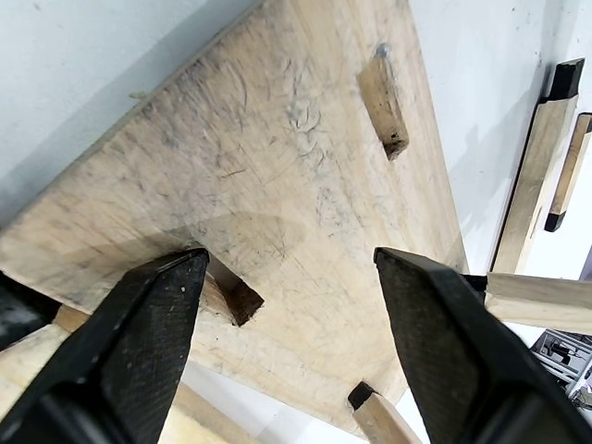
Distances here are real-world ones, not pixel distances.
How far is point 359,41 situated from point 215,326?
0.360 feet

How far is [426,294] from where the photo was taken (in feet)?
0.216

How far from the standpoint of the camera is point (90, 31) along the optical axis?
0.071m

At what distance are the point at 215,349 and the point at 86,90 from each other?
0.301ft

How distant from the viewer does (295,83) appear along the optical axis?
0.086 m

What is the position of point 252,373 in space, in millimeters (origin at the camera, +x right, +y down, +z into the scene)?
(-18, 59, 123)

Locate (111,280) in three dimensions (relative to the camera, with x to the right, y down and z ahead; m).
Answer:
(-0.052, 0.012, 0.080)

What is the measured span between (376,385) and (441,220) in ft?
0.420

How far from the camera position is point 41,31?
6.6 centimetres

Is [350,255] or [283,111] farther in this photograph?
[350,255]

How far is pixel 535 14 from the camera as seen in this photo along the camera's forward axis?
185 millimetres

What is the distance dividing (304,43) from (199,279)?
3.06 inches

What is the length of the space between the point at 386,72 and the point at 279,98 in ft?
0.147

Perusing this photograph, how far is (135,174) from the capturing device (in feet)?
0.242

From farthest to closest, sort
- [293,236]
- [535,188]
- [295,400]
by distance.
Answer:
[535,188], [295,400], [293,236]

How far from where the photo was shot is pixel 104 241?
76mm

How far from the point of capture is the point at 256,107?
0.273 ft

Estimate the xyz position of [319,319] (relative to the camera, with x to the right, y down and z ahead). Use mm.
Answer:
(13, 40, 139)

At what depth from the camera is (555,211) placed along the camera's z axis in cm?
33.0

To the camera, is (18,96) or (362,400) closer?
(18,96)

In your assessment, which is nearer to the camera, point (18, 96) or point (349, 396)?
point (18, 96)

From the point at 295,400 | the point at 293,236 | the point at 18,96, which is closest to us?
the point at 18,96

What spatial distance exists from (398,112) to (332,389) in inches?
6.16
